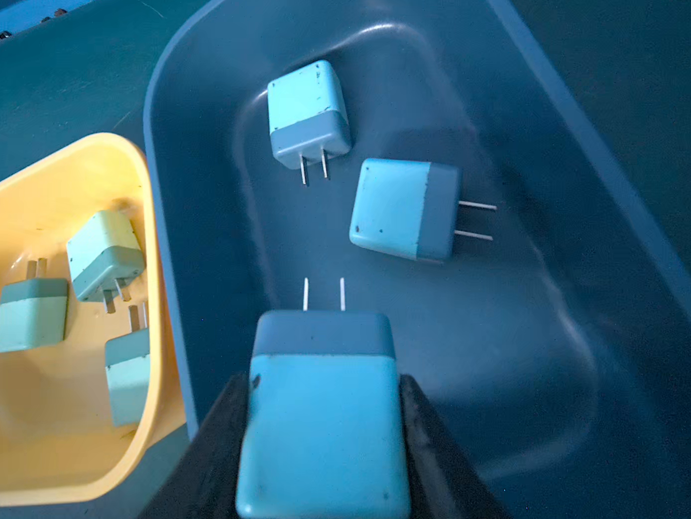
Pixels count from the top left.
Calculate the tool-frame translation, excluding approach, that aligns the gripper with the blue storage box at pixel (195,186). [centimetres]
Answer: 6.8 cm to the left, then 1.8 cm up
Straight-line distance, gripper fingertips to the teal-blue plug at pixel (324,419)? [centimetres]
Answer: about 3.1 cm
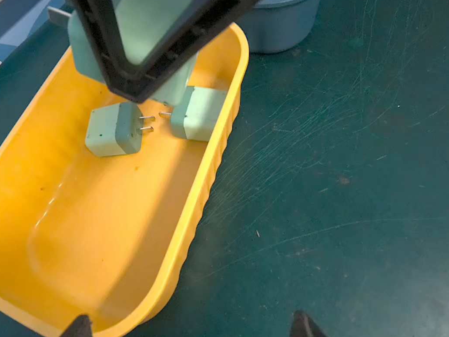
Calculate the tool-frame translation, excluding approach, that aligns the gripper with the blue bin at pixel (288,17). [centimetres]
Answer: 8.2 cm to the right, then 6.6 cm up
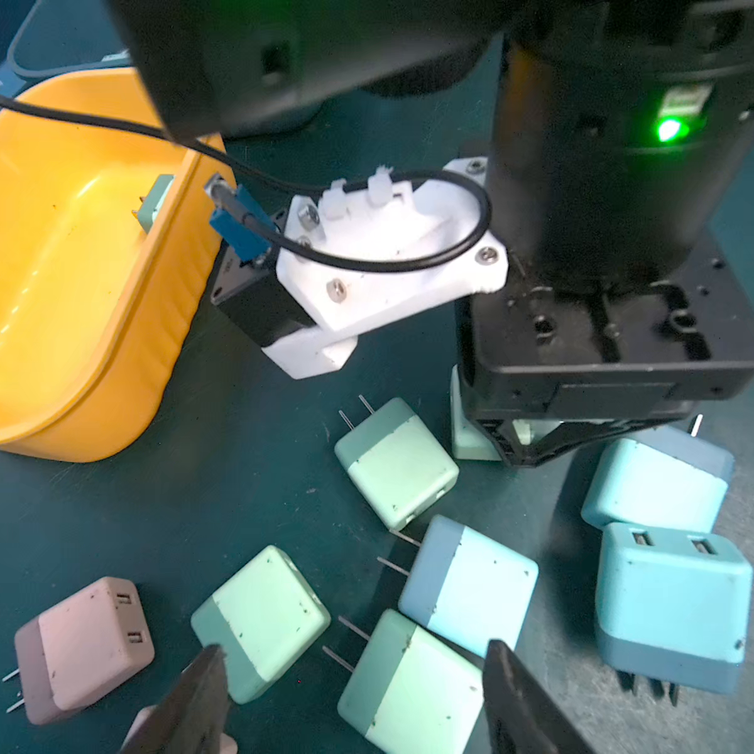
Calculate the tool-frame translation, excluding approach, that aligns the gripper with the yellow bin at pixel (123,391). [centimetres]
Answer: 11.0 cm to the left, then 0.1 cm up
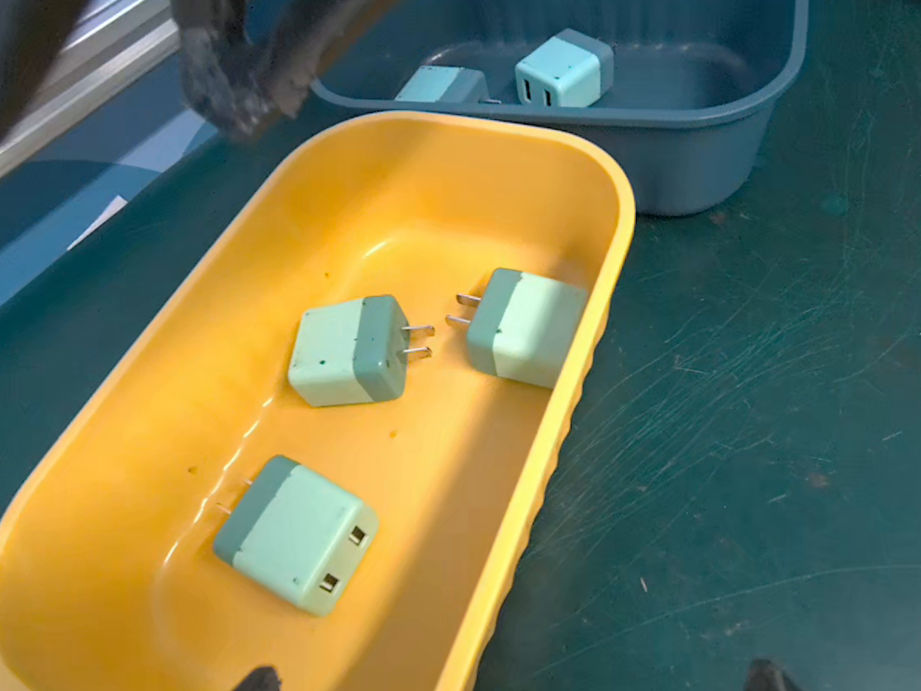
Calculate the tool-frame translation, excluding approach, that aligns the gripper with the blue bin at pixel (715,162). [centimetres]
Answer: 9.0 cm to the right, then 4.5 cm up
